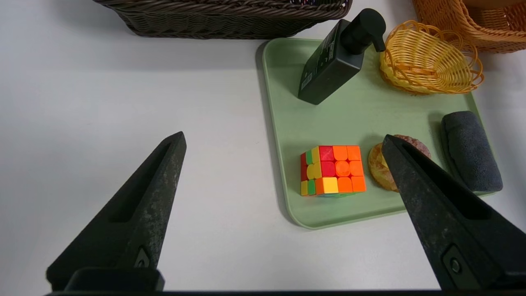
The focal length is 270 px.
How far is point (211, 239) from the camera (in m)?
0.30
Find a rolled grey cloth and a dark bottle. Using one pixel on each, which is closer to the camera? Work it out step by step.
Rolled grey cloth: pixel (470, 150), depth ≈ 38.4 cm
Dark bottle: pixel (331, 68), depth ≈ 29.4 cm
Comparison: 29.4 < 38.4
Closer: dark bottle
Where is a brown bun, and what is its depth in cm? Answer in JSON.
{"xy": [378, 166], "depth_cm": 35.4}
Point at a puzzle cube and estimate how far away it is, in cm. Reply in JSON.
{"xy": [335, 169], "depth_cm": 29.9}
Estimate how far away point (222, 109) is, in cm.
34.4
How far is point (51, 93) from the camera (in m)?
0.29
